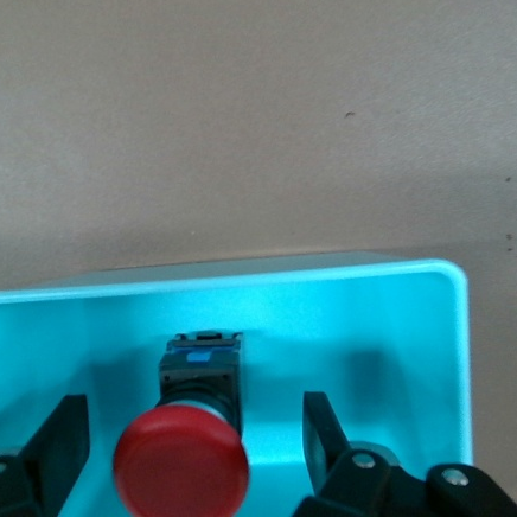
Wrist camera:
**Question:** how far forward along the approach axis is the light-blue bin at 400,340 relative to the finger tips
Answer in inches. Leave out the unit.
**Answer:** 0.4

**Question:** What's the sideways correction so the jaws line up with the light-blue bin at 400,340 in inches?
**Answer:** 3.0 to the right

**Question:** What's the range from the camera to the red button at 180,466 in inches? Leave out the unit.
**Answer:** 4.8

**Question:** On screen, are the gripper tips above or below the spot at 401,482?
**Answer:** above

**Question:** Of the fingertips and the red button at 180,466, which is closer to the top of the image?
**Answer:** the fingertips

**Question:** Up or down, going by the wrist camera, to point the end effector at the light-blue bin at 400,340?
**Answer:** up

